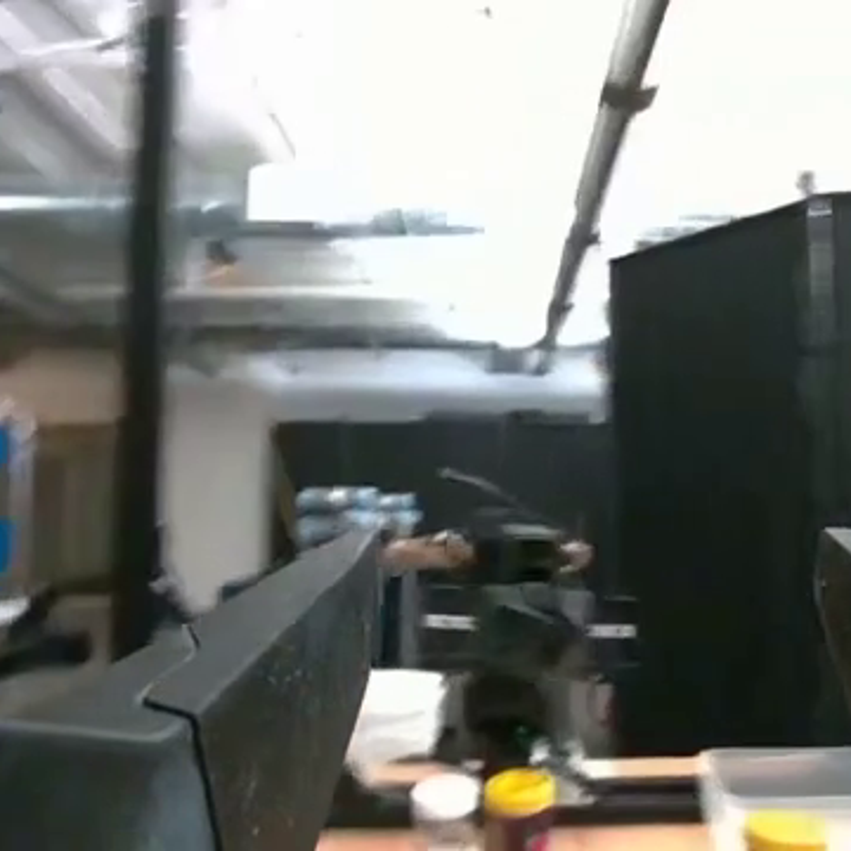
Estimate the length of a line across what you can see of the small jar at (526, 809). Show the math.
Physical size ≈ 4.6 cm
Edge pixels: (485, 809), (551, 809)
Apparent size = 551 - 485 = 66 px
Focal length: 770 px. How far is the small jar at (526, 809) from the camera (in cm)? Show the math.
Depth = focal length * physical size / apparent size = 770 * 4.6 / 66 = 53.7 cm
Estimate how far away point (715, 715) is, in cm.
155.7
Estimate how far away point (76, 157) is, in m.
3.386
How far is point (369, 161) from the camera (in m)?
3.296
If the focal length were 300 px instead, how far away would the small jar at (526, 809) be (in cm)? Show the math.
Depth = focal length * physical size / apparent size = 300 * 4.6 / 66 = 20.9 cm
